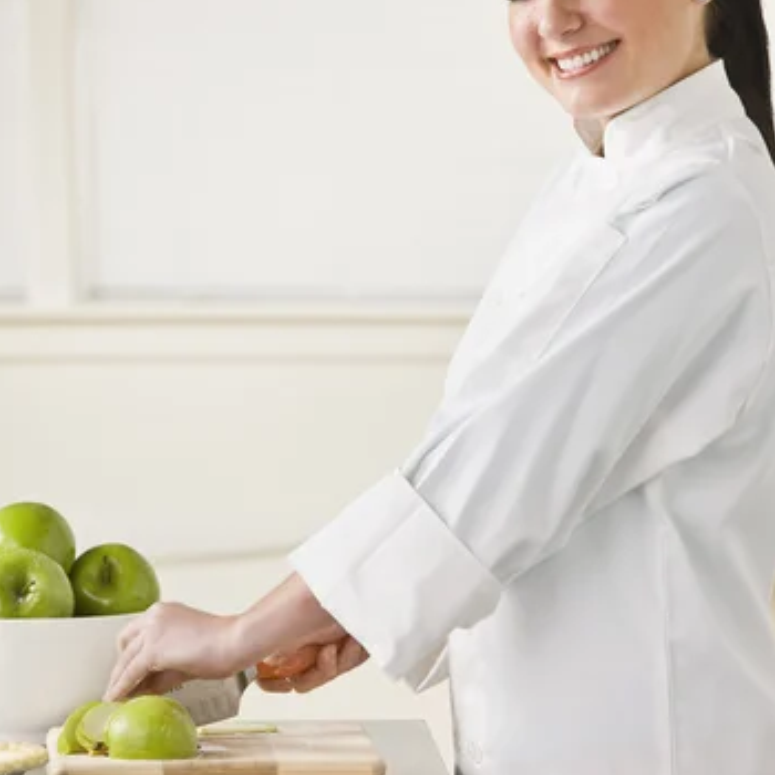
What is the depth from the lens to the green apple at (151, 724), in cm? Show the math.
Edge pixels: (105, 731), (197, 731)
Physical size parallel to the image plane ≈ 7.1 cm
Size in the image = 197 - 105 = 92 px
Focal length ≈ 3000 px
Depth = focal length * physical size / size in the image = 3000 * 7.1 / 92 = 231.5 cm
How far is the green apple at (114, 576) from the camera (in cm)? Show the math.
Edge pixels: (70, 580), (158, 580)
Physical size parallel to the image plane ≈ 7.6 cm
Size in the image = 158 - 70 = 88 px
Depth = focal length * physical size / size in the image = 3000 * 7.6 / 88 = 259.1 cm
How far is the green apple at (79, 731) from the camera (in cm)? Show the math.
Edge pixels: (91, 701), (91, 755)
Physical size parallel to the image plane ≈ 4.3 cm
Size in the image = 755 - 701 = 54 px
Depth = focal length * physical size / size in the image = 3000 * 4.3 / 54 = 238.9 cm
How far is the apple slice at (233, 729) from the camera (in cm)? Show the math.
Edge pixels: (197, 732), (278, 727)
Physical size parallel to the image plane ≈ 7.0 cm
Size in the image = sqrt((278 - 197)^2 + (732 - 727)^2) = 81 px
Depth = focal length * physical size / size in the image = 3000 * 7.0 / 81 = 259.3 cm
